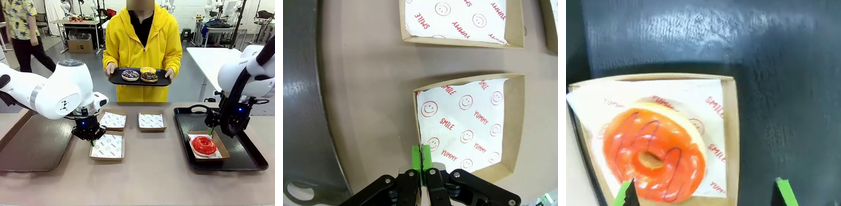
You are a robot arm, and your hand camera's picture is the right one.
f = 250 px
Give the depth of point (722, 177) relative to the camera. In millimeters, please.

Roughly 195 millimeters.

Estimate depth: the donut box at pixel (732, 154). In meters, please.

About 0.184 meters.

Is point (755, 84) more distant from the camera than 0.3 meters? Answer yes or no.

no

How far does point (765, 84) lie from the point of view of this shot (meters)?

Close to 0.191 meters.

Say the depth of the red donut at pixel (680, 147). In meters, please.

Its depth is about 0.184 meters.

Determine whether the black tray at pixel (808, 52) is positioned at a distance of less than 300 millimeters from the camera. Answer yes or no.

yes

